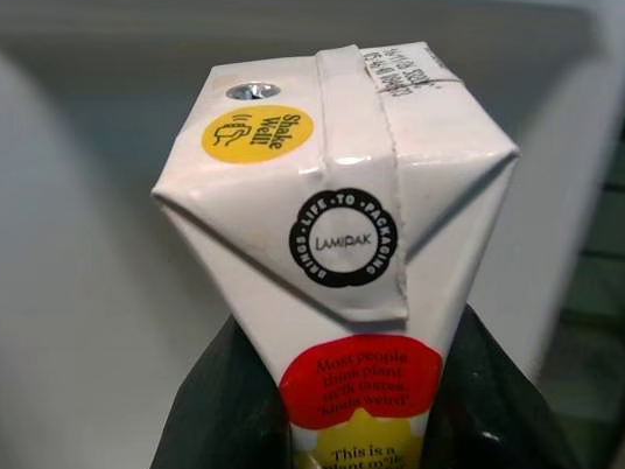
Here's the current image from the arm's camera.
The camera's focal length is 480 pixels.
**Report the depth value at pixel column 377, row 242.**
0.06 m

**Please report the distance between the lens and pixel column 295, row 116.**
0.07 m

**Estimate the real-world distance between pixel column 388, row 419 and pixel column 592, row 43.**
0.15 m

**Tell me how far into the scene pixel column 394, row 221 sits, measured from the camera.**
0.06 m

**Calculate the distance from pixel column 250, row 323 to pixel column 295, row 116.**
0.03 m

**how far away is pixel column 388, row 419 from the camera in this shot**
0.06 m

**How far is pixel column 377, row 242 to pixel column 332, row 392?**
0.02 m

